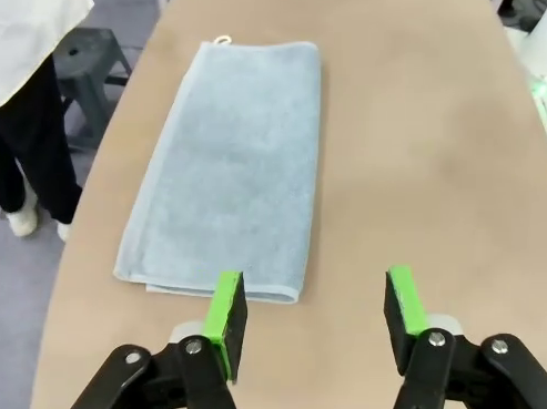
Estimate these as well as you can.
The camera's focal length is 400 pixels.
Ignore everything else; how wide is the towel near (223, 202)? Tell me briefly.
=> About 187 mm, judging by the image.
